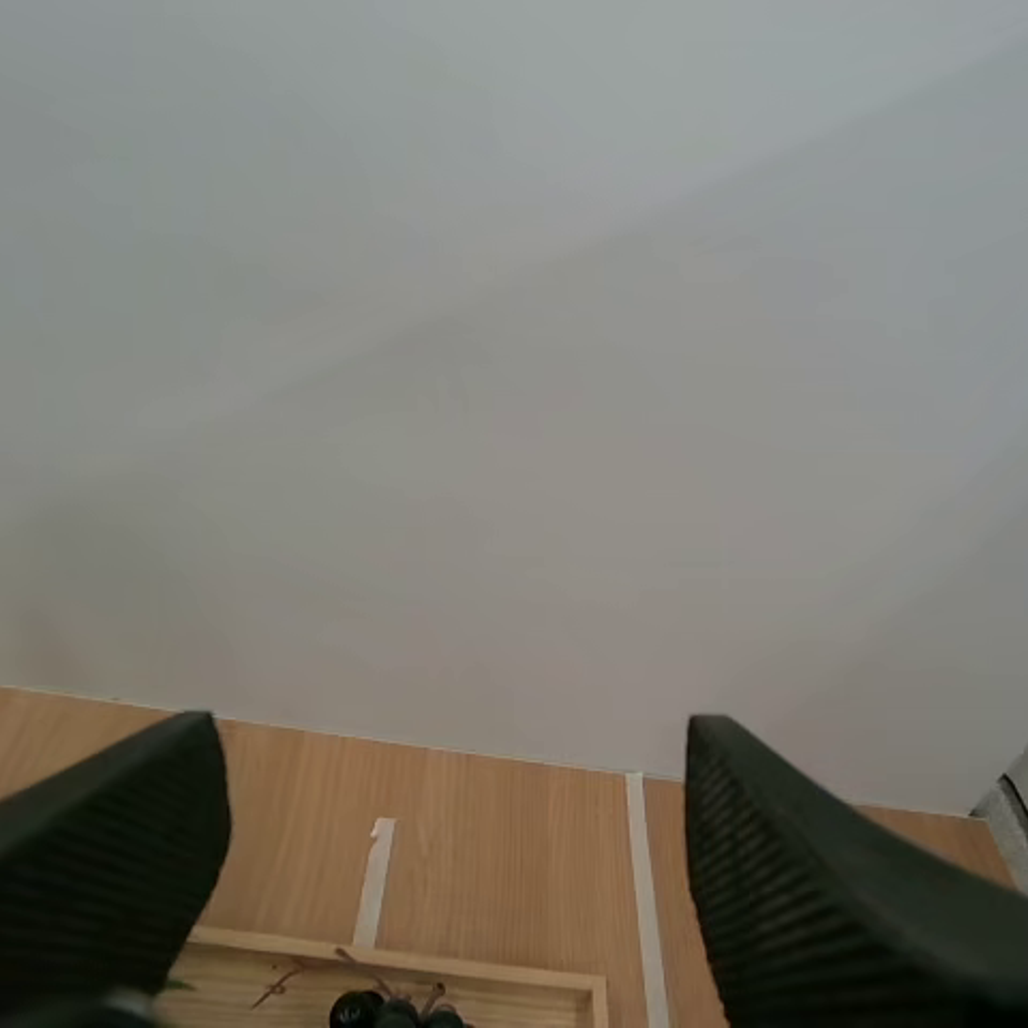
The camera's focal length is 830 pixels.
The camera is 18.3 inches above the table.
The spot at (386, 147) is 14.7 inches above the table.
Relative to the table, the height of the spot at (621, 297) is 13.1 inches.
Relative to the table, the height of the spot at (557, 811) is 0.0 inches.
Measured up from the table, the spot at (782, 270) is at 14.1 inches.
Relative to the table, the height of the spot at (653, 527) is 8.2 inches.
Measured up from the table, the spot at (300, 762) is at 0.0 inches.
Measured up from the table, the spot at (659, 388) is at 11.5 inches.
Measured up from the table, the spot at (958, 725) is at 3.5 inches.
